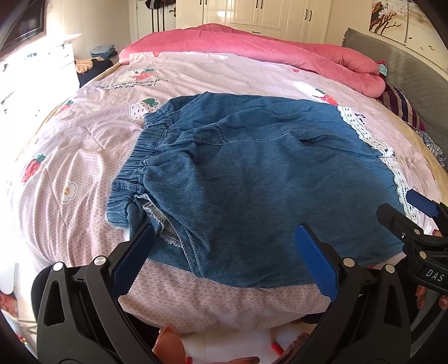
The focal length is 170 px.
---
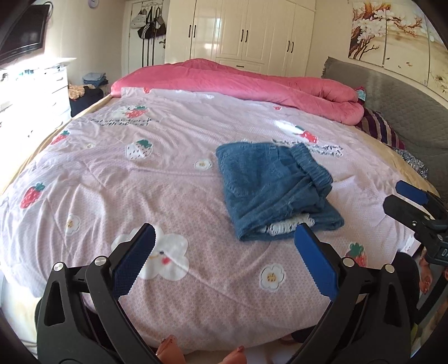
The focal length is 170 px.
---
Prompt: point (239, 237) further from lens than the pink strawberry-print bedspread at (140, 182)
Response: nope

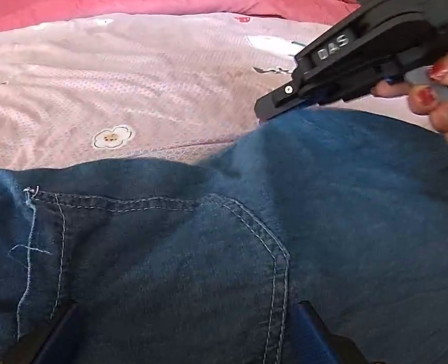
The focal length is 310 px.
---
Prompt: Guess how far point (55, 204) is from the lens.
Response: 0.113 m

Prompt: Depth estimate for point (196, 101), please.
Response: 0.294 m

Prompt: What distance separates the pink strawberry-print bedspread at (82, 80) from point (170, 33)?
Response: 0.238 m

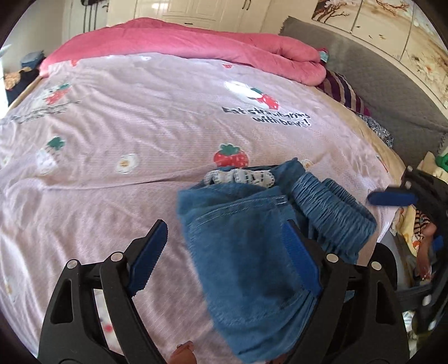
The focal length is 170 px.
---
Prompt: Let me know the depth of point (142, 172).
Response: 0.203 m

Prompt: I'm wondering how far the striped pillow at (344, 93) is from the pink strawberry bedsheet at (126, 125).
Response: 1.243 m

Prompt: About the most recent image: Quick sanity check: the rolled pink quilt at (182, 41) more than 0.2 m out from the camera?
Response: yep

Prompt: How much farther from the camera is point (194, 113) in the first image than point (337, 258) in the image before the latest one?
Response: 0.119 m

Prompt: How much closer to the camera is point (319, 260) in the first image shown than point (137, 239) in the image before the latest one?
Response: 0.048 m

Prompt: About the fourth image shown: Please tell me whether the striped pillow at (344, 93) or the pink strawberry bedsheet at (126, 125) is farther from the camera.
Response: the striped pillow

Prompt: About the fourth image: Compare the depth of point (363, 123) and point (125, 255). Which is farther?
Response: point (363, 123)

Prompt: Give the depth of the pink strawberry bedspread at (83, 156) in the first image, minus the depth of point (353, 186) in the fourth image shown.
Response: -0.075 m

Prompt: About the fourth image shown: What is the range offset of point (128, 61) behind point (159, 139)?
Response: 0.157 m

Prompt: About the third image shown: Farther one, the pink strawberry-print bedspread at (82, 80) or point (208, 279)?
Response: the pink strawberry-print bedspread at (82, 80)

